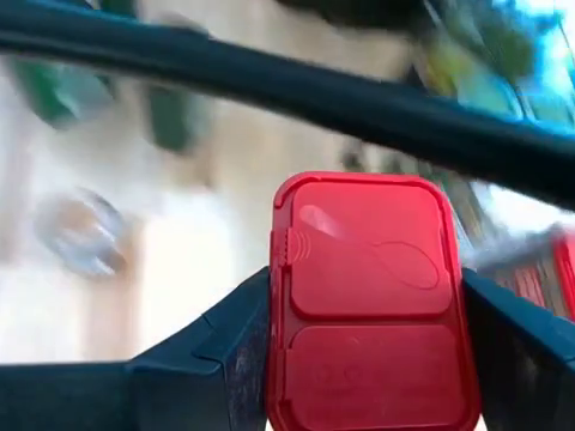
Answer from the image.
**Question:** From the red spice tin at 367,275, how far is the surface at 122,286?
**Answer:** 9.3in

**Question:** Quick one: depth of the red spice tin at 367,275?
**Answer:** 3.4in

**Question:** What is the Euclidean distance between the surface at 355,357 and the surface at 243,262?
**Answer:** 9.1in

